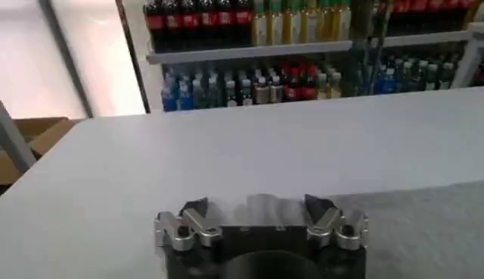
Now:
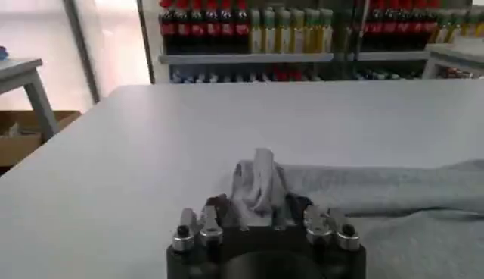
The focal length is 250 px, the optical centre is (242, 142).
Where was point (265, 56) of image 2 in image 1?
[272, 48]
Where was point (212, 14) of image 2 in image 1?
[206, 1]
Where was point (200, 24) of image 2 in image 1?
[193, 14]
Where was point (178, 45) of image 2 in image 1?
[168, 41]
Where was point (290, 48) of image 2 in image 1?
[301, 36]
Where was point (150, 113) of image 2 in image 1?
[116, 187]
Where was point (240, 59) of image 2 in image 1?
[242, 53]
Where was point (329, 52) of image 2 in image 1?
[347, 39]
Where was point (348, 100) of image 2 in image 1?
[425, 137]
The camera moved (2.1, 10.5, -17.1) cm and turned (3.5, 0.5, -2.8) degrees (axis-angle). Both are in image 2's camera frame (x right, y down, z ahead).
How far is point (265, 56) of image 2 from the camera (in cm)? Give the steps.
In image 1: (272, 48)
Lens distortion: small
Without the rotation = (272, 48) rotated by (-3.5, -0.5, 2.8) degrees = (273, 67)
Parallax in y = 67 − 56 = 11 px
Pixels from centre = 67 − 142 = -75 px
Depth = (focal length × move down − pixels from centre × move ahead) ÷ parallax = (250 × 10.5 − (-75) × (-17.1)) ÷ 11 = (2625 − 1282.5) ÷ 11 = 1342.5 ÷ 11 = 122.0 cm
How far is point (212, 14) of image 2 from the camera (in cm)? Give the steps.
In image 1: (206, 1)
Lens distortion: small
Without the rotation = (206, 1) rotated by (-3.5, -0.5, 2.8) degrees = (211, 19)
Parallax in y = 19 − 14 = 5 px, too small to triangulate
Depth ≈ 117.7 cm
